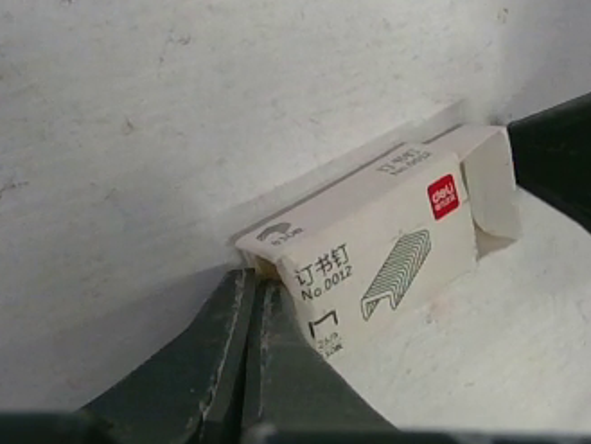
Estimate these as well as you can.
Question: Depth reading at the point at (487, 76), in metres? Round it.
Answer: 0.18 metres

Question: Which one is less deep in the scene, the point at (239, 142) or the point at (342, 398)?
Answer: the point at (342, 398)

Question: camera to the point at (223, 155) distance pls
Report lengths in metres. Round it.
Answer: 0.14 metres

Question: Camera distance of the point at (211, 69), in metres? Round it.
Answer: 0.14 metres

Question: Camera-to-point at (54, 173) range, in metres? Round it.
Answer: 0.13 metres

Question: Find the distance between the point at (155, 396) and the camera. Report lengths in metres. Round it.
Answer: 0.08 metres

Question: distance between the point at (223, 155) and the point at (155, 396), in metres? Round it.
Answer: 0.07 metres

